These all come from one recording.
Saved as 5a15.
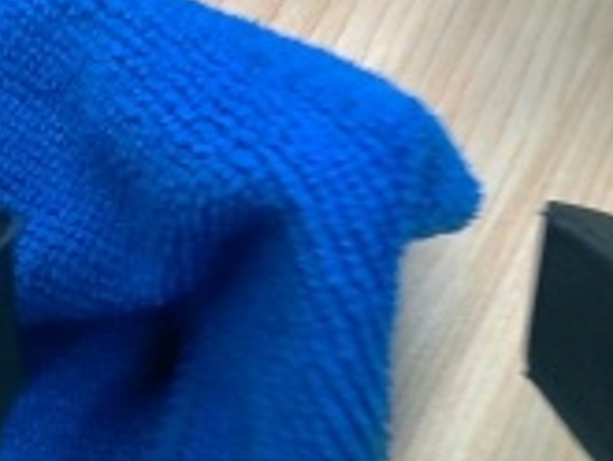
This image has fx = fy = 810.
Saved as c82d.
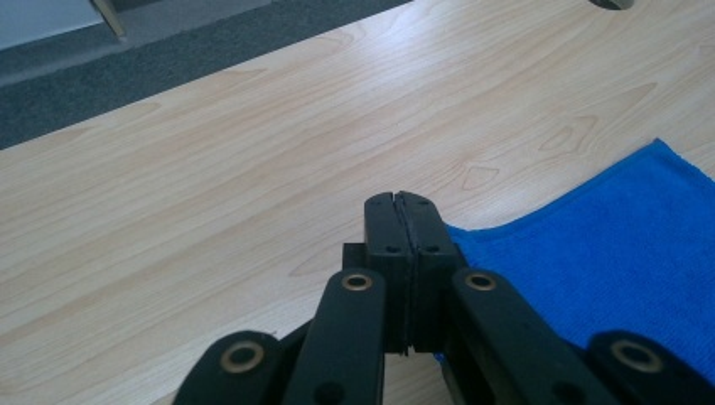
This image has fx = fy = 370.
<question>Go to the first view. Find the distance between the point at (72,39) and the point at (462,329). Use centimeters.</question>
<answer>9.3 cm</answer>
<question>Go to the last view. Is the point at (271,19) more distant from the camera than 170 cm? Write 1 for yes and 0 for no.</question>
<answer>0</answer>
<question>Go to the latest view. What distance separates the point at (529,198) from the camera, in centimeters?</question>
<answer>24.3 cm</answer>
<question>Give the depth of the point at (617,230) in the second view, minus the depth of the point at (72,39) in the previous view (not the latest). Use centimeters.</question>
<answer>11.9 cm</answer>
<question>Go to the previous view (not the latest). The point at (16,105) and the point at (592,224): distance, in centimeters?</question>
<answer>7.7 cm</answer>
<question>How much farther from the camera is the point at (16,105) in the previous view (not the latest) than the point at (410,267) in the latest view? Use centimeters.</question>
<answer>2.8 cm</answer>
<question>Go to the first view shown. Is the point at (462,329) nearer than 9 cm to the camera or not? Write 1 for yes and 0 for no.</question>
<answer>0</answer>
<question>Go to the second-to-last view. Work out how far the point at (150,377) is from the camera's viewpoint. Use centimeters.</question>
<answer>13.7 cm</answer>
